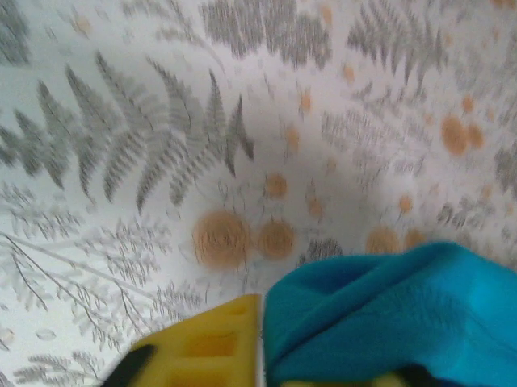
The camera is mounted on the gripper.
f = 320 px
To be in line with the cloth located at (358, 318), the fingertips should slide 21 millimeters to the right.
